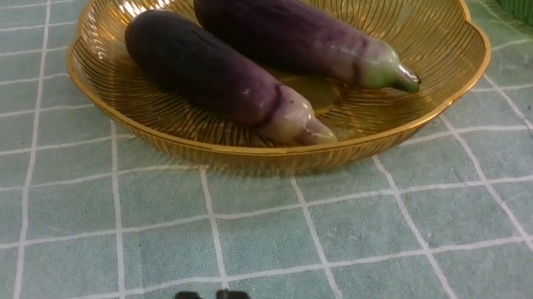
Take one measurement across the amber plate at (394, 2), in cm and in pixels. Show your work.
True size: about 23.6 cm
Opposite edges: (68, 70), (490, 50)
Size in the image = sqrt((490 - 68)^2 + (70 - 50)^2) = 422 px
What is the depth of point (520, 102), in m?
0.367
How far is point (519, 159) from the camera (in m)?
0.326
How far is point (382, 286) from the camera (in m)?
0.267
